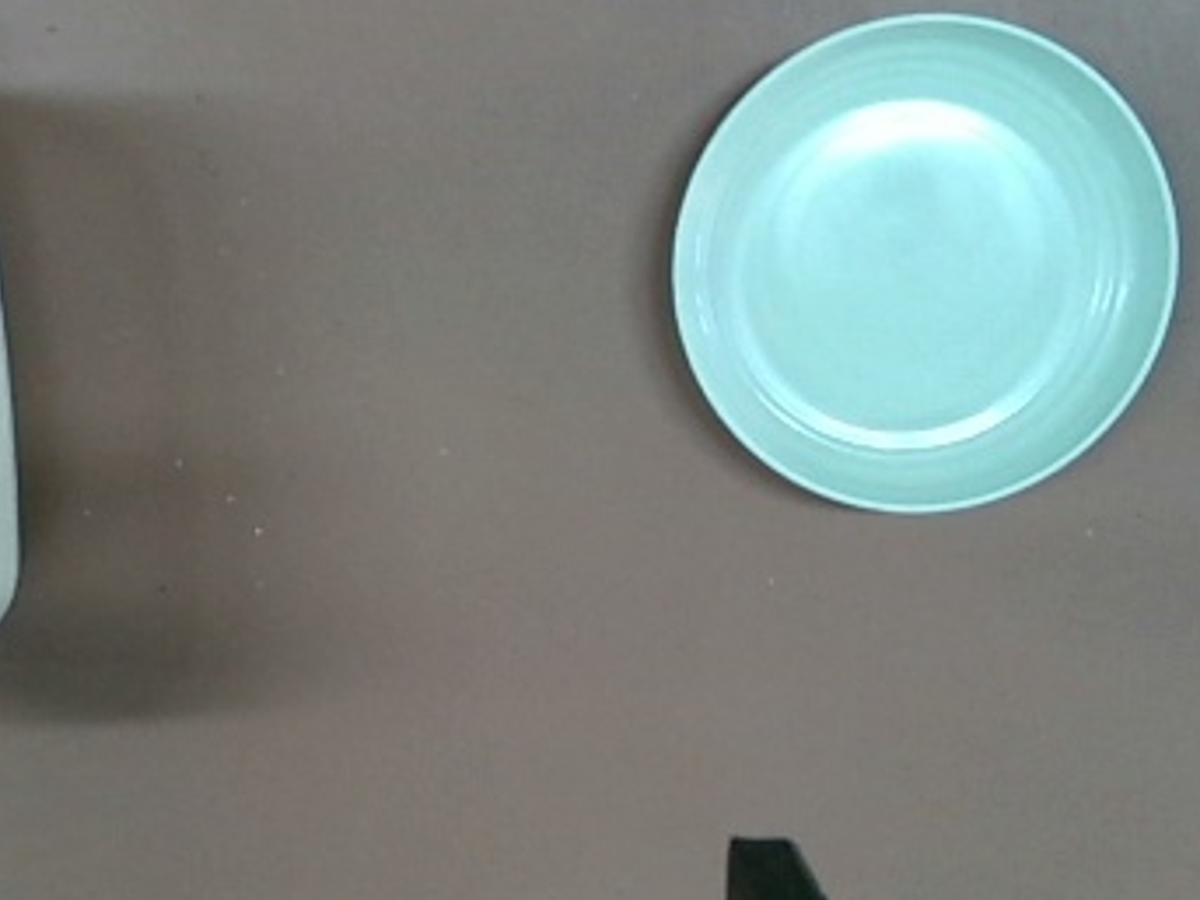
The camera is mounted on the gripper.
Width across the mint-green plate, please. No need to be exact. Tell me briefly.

I'd put it at 0.20 metres.

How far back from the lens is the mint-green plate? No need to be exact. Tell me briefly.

About 0.56 metres from the camera.

